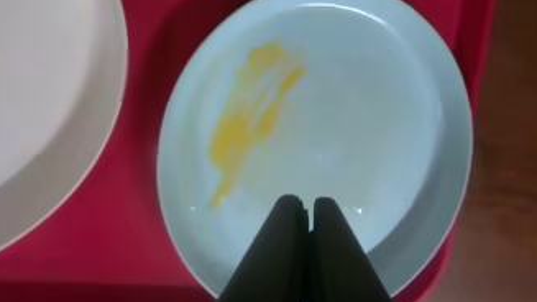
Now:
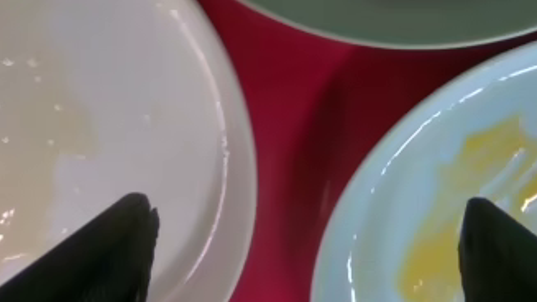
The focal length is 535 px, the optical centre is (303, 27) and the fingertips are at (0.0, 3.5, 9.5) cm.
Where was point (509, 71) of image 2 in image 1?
[275, 7]
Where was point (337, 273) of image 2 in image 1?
[171, 146]
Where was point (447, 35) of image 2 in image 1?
out of view
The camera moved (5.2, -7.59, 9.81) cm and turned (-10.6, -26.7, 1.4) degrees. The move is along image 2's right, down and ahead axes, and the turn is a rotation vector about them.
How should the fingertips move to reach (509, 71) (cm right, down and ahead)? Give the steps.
Same point in image 1: (275, 7)
Lens distortion: small
Without the rotation = (275, 7) rotated by (10.6, 26.7, -1.4) degrees = (540, -105)
Parallax in y = -105 − 71 = -176 px
Pixels from centre = -105 − 27 = -132 px
Depth = (focal length × move down − pixels from centre × move ahead) / parallax = (535 × (-7.59) − (-132) × 9.81) / (-176) = (-4060.65 − (-1294.92)) / (-176) = -2765.73 / (-176) = 15.7 cm
Right of the camera = (x − centre x) × depth / focal length = (509 − 303) × 15.7 / 535 = 6.0 cm
Down from the camera = (y − centre y) × depth / focal length = (71 − 27) × 15.7 / 535 = 1.3 cm
Offset = (right, down, depth) − fingertips = (6.0, 1.3, 15.7) − (0.0, 3.5, 9.5) = (6.0, -2.2, 6.2) cm
Would closing now pinch that exact spot? no
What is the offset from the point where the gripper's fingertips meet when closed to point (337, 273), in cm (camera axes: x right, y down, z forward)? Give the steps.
Same point in image 1: (171, 146)
Lens distortion: small
Without the rotation = (171, 146) rotated by (10.6, 26.7, -1.4) degrees = (427, 43)
Parallax in y = 43 − 273 = -230 px
Pixels from centre = 43 − 27 = 16 px
Depth = (focal length × move down − pixels from centre × move ahead) / parallax = (535 × (-7.59) − 16 × 9.81) / (-230) = (-4060.65 − 156.96) / (-230) = -4217.61 / (-230) = 18.3 cm
Right of the camera = (x − centre x) × depth / focal length = (337 − 303) × 18.3 / 535 = 1.2 cm
Down from the camera = (y − centre y) × depth / focal length = (273 − 27) × 18.3 / 535 = 8.4 cm
Offset = (right, down, depth) − fingertips = (1.2, 8.4, 18.3) − (0.0, 3.5, 9.5) = (1.2, 4.9, 8.8) cm
Would closing now pinch that exact spot? no
